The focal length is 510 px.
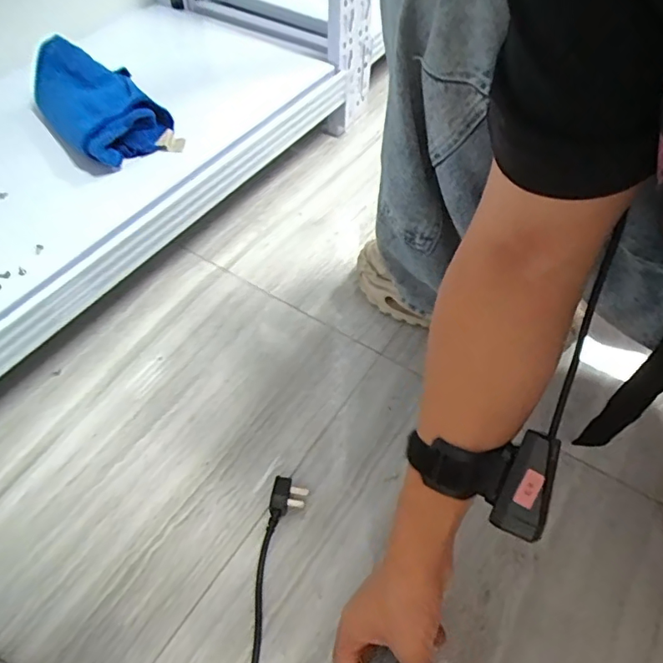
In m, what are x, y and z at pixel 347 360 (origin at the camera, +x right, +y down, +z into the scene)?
(0.020, 0.036, 0.640)

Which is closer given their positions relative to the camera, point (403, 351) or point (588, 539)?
point (588, 539)

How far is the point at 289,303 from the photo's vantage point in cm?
69.4

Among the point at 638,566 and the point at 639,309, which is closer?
the point at 639,309

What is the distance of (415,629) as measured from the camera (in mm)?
345

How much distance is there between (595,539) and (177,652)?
16.17 inches

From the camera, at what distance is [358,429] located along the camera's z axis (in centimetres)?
58.4

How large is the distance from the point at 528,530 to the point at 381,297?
38.0 cm

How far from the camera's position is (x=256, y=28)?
92.0 centimetres

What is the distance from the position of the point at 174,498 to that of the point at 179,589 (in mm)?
90

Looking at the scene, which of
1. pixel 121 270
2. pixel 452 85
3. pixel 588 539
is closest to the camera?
pixel 452 85

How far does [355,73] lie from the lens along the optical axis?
85.2 centimetres

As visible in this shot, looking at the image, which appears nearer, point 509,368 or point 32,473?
point 509,368

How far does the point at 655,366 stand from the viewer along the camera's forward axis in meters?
0.408

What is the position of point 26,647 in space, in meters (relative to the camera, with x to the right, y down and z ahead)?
(-0.272, 0.281, 0.457)

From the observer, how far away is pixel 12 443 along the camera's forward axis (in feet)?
1.870

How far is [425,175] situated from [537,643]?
16.61 inches

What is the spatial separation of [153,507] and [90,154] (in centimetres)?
42.4

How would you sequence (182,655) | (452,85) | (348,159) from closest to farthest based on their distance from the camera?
(452,85) → (182,655) → (348,159)

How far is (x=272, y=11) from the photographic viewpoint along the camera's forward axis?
908 mm

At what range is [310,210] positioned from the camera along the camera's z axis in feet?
2.663

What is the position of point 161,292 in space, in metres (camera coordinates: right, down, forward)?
(-0.232, -0.053, 0.700)

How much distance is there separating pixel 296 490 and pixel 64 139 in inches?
21.61
